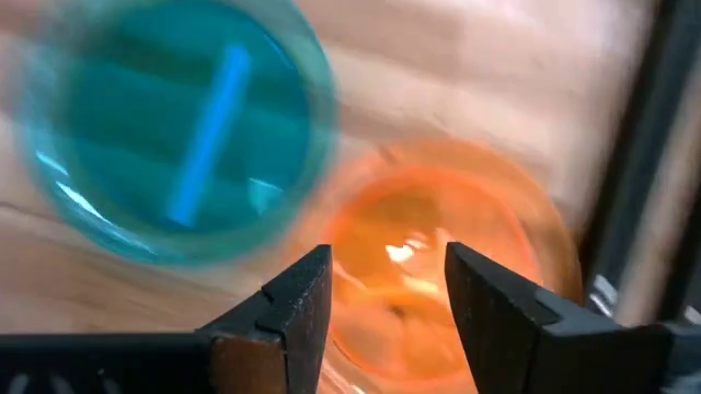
When the teal plate at pixel x=164, y=132 is dragged toward the photo's centre, which side of it leads, right or left?

Right

If I poke the teal plate at pixel x=164, y=132 on its right side, will it slide toward the centre of the photo?

No

